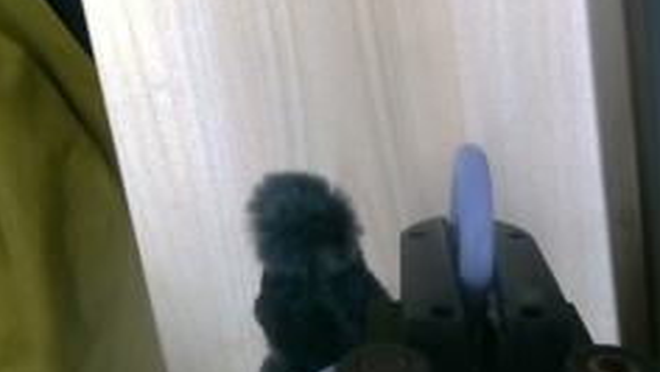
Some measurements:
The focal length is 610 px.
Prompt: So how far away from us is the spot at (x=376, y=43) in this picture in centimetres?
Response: 17.4

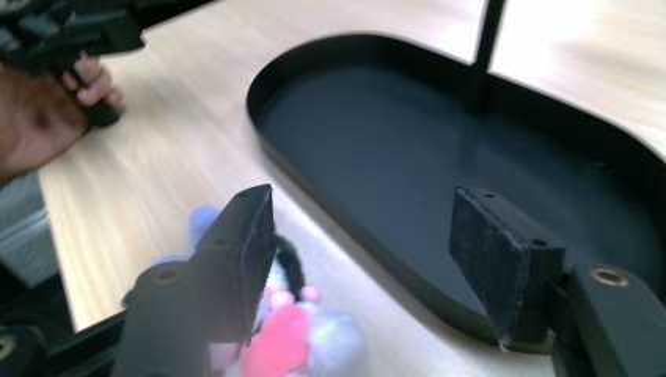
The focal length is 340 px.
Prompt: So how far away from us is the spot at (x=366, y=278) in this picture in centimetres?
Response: 19.2

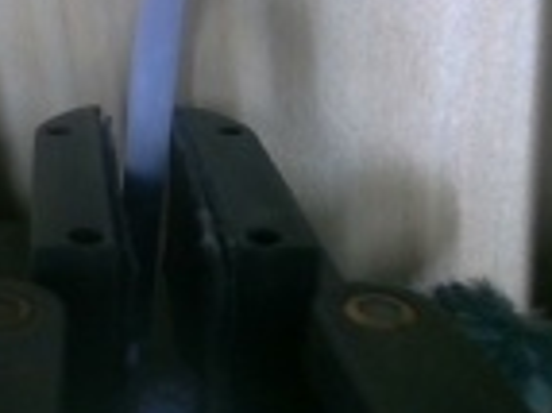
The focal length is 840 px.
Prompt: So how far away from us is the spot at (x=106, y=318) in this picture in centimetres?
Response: 7.3

